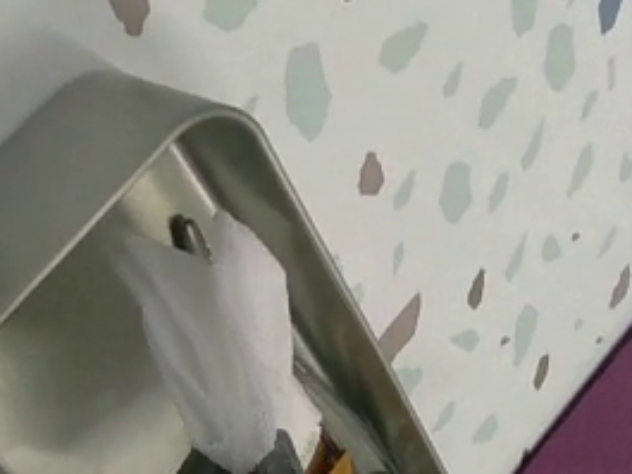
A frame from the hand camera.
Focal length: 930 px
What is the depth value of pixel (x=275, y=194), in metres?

Approximately 0.163 metres.

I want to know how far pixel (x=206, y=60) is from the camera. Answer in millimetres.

Maybe 171 millimetres.

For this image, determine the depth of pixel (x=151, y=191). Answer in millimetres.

About 170 millimetres.

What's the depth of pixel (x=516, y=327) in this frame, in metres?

Close to 0.291 metres.

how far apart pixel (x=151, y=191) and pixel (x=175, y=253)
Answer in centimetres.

My estimate is 3.4 centimetres.

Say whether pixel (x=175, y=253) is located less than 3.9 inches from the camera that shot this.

no

